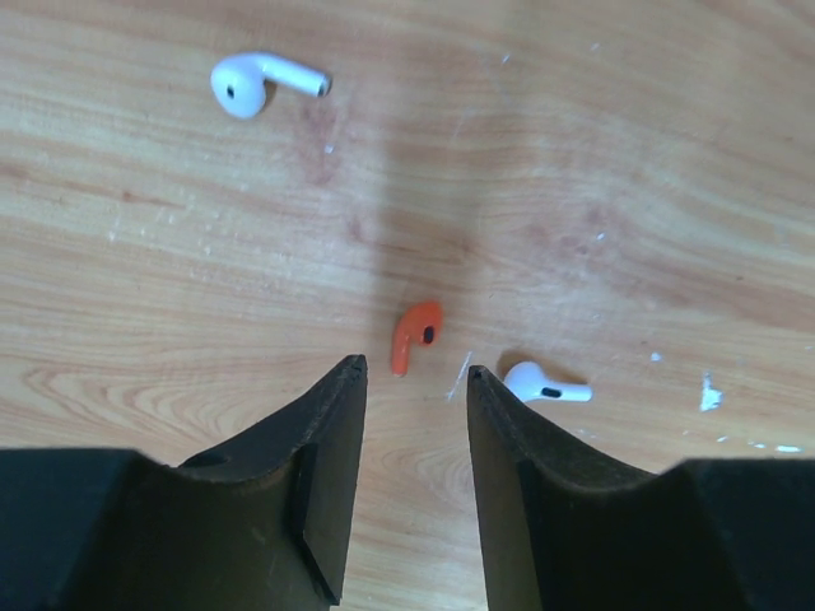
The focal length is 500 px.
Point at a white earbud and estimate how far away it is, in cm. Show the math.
Pixel: (238, 75)
Opposite edges: (215, 94), (305, 67)
Apparent span = sqrt((305 - 215)^2 + (94 - 67)^2) = 94 px
Actual span ≈ 2.7 cm
Distance = focal length * actual span / apparent span = 500 * 2.7 / 94 = 14.4 cm
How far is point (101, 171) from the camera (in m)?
0.162
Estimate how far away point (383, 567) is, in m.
0.226
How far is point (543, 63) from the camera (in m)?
0.144
